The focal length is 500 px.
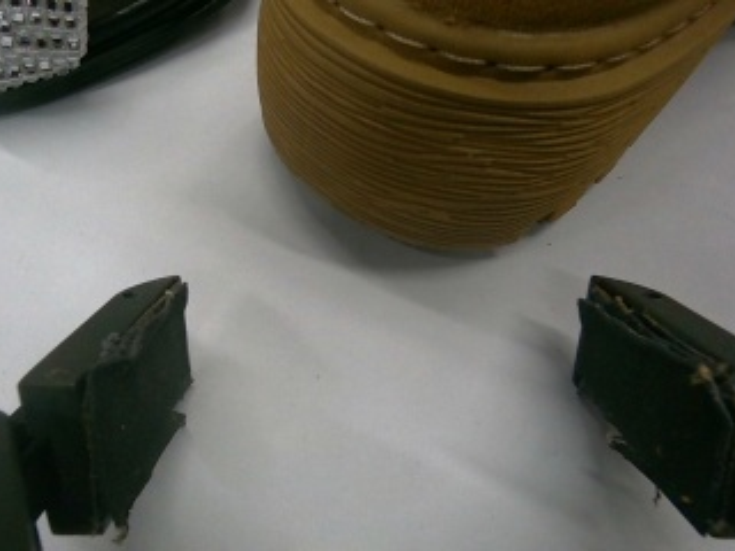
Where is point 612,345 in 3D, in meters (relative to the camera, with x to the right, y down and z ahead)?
(0.038, 0.011, 0.079)

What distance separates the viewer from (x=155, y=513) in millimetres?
89

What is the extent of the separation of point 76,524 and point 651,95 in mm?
109

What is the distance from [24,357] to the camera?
10.2cm

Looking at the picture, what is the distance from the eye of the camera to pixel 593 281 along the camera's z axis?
0.284 feet

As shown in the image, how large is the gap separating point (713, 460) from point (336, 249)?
0.08 m

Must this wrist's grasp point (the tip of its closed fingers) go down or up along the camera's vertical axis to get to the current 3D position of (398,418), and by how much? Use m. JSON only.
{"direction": "down", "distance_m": 0.022}

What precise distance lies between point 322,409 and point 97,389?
0.163ft

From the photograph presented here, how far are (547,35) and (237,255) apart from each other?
0.253 feet

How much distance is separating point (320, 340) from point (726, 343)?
7.0 cm

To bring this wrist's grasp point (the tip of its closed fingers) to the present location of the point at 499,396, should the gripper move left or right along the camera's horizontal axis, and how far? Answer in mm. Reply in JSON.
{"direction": "right", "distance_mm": 25}

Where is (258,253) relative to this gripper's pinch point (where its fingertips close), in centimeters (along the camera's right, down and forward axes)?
(-2.8, -1.2, 0.4)

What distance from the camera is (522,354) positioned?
0.11 meters

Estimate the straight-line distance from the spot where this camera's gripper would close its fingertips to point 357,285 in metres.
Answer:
0.006

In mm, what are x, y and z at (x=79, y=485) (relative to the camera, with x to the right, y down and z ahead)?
(-35, 26, 59)

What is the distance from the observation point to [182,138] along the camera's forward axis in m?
0.13

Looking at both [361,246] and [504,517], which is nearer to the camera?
[504,517]

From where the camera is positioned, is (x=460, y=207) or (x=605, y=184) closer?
(x=460, y=207)

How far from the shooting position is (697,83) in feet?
0.50

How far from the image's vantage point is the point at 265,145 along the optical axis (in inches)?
5.24

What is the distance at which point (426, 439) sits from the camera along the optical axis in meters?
0.10

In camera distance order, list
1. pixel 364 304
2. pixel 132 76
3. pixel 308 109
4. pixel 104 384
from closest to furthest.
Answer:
1. pixel 104 384
2. pixel 308 109
3. pixel 364 304
4. pixel 132 76

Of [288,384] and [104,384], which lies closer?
[104,384]

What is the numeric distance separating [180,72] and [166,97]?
0.01 meters

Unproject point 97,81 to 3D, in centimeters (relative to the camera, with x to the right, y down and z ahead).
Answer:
(-8.0, -5.7, 14.2)

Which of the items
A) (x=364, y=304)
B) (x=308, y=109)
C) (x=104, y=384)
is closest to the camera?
(x=104, y=384)

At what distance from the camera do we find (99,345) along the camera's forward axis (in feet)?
0.21
